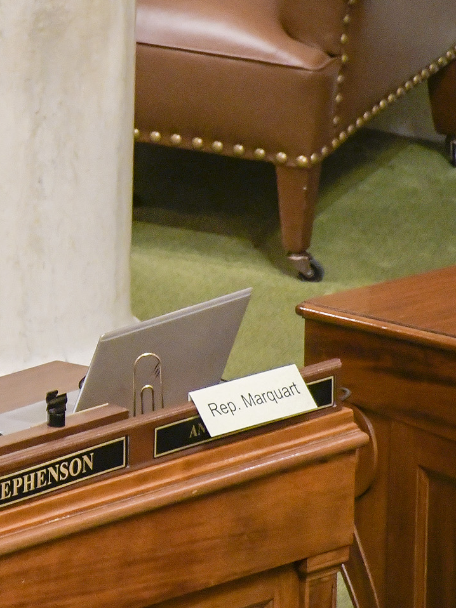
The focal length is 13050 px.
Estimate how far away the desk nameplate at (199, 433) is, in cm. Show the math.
Edges: (155, 442), (334, 390)
Real span ~ 27.2 cm
Apparent span = sqrt((334 - 155)**2 + (442 - 390)**2) = 186 px
Depth = focal length * real span / apparent span = 13050 * 27.2 / 186 = 1908.4 cm
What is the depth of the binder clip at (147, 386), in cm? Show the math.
Edges: (152, 352), (151, 411)
Real span ~ 8.6 cm
Apparent span = sqrt((152 - 151)**2 + (411 - 352)**2) = 59 px
Depth = focal length * real span / apparent span = 13050 * 8.6 / 59 = 1902.2 cm
